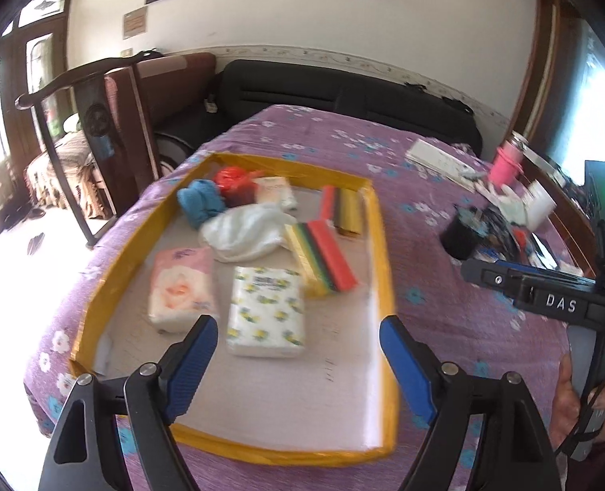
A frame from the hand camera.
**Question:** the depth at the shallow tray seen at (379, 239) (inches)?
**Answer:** Depth: 9.6 inches.

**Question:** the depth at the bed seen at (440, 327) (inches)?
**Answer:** Depth: 8.5 inches.

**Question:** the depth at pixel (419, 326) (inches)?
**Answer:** Depth: 8.4 inches.

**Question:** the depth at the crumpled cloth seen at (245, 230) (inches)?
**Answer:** Depth: 9.3 inches.

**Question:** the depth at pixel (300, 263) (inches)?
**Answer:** Depth: 8.9 inches.

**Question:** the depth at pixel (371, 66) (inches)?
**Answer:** Depth: 51.7 inches.

